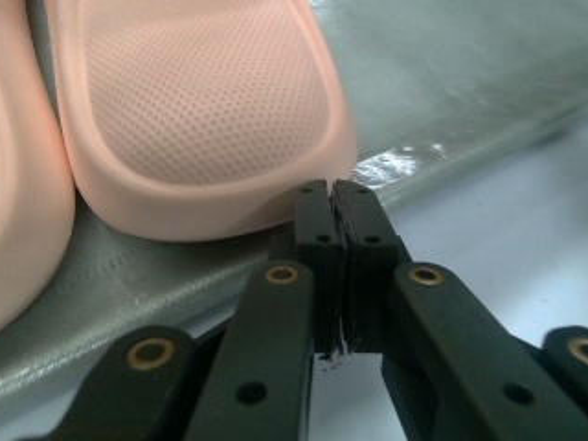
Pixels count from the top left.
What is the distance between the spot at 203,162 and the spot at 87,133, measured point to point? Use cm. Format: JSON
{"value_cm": 3.2}
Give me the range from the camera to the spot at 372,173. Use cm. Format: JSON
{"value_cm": 13.8}
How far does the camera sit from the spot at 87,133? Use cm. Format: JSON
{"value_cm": 10.6}
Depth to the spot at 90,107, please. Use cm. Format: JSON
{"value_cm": 11.0}
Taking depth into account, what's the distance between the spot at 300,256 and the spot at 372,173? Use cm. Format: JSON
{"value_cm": 6.8}
